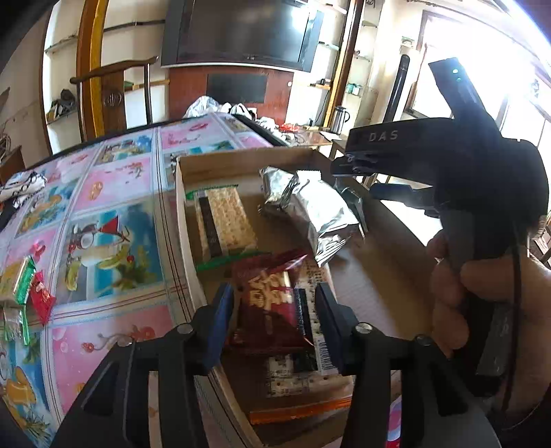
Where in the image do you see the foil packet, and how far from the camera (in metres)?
(317, 207), 0.179 metres

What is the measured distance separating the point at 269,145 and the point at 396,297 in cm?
34.0

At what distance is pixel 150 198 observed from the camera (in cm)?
23.6

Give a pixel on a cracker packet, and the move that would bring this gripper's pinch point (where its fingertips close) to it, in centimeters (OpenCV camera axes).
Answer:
(224, 221), offset (-4.6, -4.5, 5.9)

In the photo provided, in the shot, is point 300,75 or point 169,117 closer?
point 169,117

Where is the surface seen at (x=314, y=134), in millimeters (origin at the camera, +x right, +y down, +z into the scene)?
(387, -928, 1853)

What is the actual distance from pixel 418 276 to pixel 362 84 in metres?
2.584

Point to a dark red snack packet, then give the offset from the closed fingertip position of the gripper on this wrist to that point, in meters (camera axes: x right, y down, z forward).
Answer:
[269, 303], offset (-0.003, 0.008, -0.009)

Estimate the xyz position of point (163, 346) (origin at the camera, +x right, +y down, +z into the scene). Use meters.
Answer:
(-0.041, 0.042, 0.063)

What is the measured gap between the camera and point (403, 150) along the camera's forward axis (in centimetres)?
9.1

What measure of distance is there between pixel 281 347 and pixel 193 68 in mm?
1648

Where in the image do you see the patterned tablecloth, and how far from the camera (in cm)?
(114, 238), 18.1 cm

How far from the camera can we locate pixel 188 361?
0.199ft

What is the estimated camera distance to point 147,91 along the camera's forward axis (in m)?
0.713

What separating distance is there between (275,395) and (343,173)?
0.580 ft

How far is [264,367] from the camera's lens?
10.7 cm

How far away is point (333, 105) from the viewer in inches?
76.58

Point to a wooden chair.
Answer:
[114,100]

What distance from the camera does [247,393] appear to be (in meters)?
0.100

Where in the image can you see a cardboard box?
[241,157]

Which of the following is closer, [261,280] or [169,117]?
[261,280]

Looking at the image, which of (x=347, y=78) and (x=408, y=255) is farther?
(x=347, y=78)

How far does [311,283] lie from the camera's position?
151 millimetres
